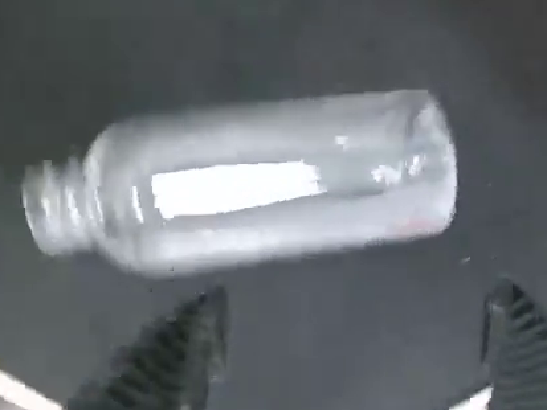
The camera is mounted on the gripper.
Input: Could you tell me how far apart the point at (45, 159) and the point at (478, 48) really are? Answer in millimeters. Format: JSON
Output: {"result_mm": 132}
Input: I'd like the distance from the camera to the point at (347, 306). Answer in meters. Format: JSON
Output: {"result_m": 0.223}
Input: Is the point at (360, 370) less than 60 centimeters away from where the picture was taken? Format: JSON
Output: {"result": true}
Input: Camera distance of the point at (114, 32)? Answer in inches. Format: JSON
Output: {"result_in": 6.4}
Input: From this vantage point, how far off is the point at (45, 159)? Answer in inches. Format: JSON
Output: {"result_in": 7.0}
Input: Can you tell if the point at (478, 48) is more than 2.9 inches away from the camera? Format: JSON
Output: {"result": true}
